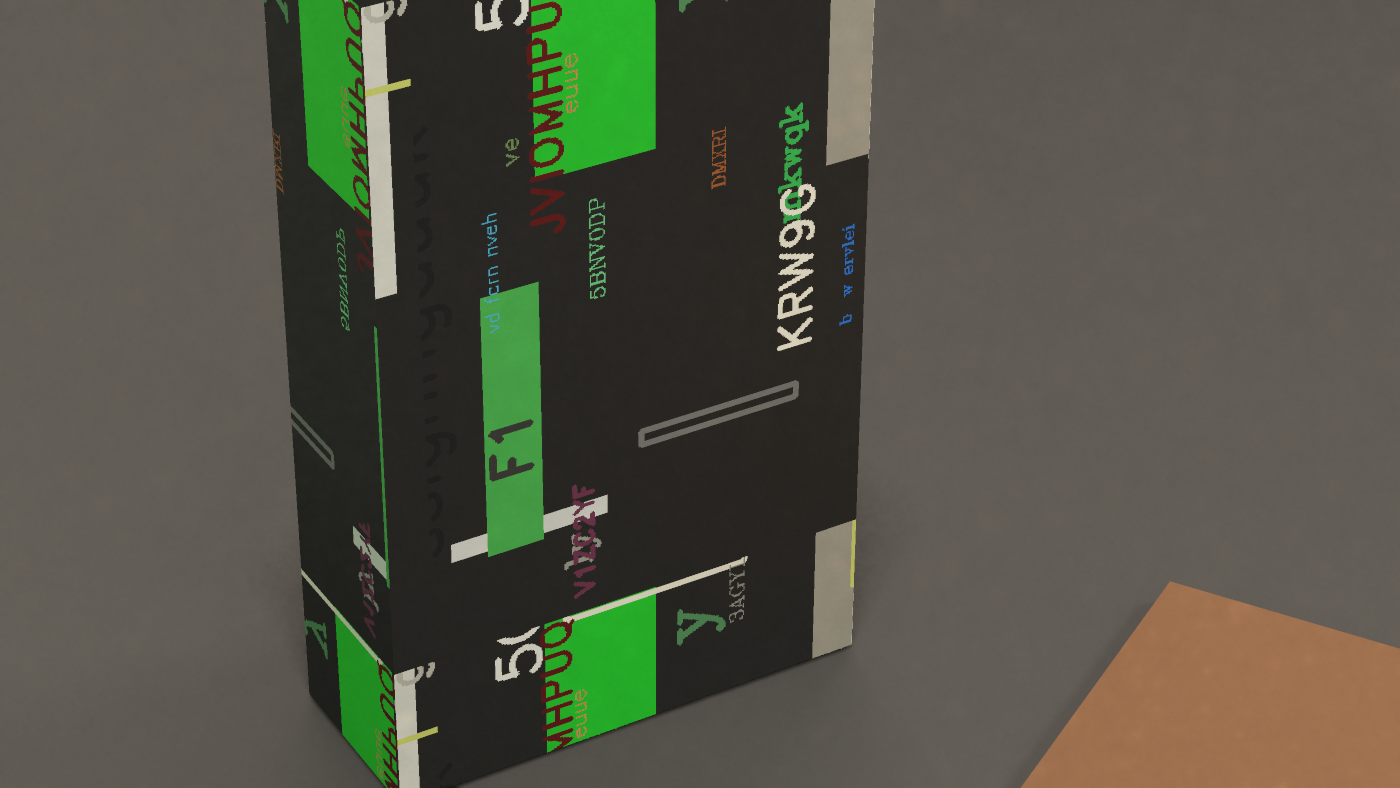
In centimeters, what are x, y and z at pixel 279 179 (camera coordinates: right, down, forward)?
(-7.0, -3.6, 59.2)

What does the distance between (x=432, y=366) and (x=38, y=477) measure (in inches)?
6.26

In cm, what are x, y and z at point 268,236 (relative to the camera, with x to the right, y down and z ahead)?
(-9.6, -3.5, 79.5)

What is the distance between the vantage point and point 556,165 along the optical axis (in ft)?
1.89

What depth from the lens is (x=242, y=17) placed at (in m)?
0.89

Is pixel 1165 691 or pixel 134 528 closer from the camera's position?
pixel 1165 691

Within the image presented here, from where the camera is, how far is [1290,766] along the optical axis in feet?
2.07

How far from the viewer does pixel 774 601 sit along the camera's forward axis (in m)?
0.65

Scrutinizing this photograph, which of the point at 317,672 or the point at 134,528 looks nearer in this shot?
the point at 317,672

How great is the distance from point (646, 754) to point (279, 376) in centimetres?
14.9

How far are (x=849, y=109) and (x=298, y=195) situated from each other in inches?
3.70

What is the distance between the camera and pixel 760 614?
2.128 feet

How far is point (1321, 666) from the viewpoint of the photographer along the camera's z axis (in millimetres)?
655

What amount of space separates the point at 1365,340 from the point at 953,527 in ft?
0.38

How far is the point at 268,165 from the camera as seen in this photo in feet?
2.70

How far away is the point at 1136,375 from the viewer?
2.452ft

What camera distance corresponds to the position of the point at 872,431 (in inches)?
28.68

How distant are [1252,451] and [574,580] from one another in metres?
0.17

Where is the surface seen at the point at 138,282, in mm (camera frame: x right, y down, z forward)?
(-122, -24, 777)

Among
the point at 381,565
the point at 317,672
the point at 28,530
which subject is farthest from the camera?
the point at 28,530

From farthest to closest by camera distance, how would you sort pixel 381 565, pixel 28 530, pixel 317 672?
pixel 28 530 > pixel 317 672 > pixel 381 565

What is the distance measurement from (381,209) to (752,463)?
9.9 cm
